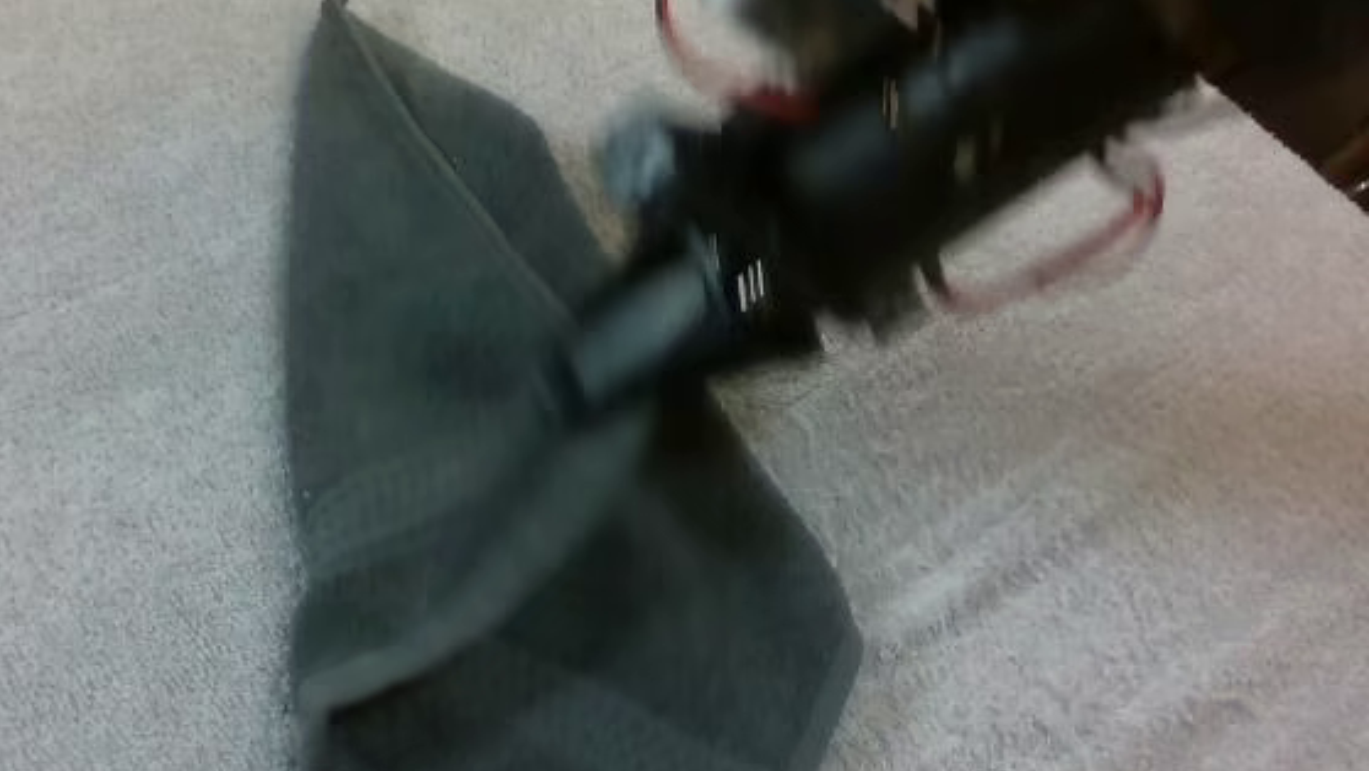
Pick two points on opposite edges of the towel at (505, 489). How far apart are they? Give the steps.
True span ≈ 14.4 cm
Edge pixels: (294, 494), (770, 485)
Span in pixels = √((770 - 294)² + (494 - 485)²) = 476 px
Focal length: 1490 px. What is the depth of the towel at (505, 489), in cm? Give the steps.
Distance from the camera = focal length × true span / span in pixels = 1490 × 14.4 / 476 = 45.1 cm
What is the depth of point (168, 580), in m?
0.411
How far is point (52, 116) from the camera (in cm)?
48.5
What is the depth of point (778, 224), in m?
0.352
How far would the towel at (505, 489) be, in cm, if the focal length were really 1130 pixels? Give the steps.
Distance from the camera = focal length × true span / span in pixels = 1130 × 14.4 / 476 = 34.2 cm
